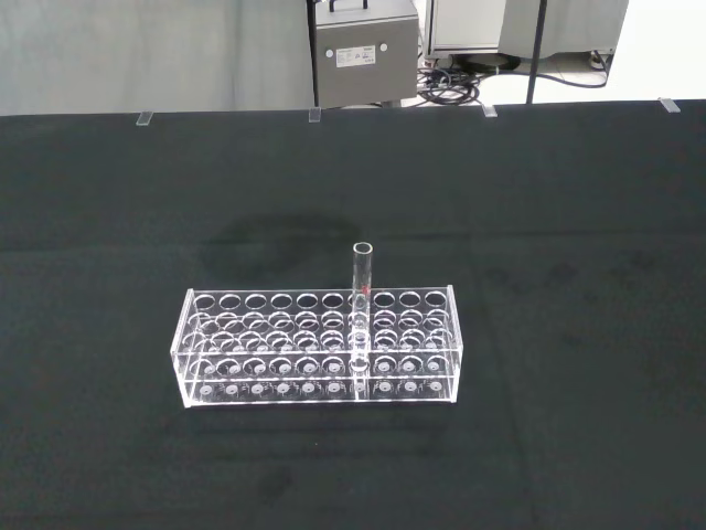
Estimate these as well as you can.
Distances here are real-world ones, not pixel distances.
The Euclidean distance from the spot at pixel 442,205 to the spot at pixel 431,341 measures 306 mm.
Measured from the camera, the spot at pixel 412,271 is 767 mm away.
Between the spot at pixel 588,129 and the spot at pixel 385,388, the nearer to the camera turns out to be the spot at pixel 385,388.
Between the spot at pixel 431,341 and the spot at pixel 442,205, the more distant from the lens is the spot at pixel 442,205.
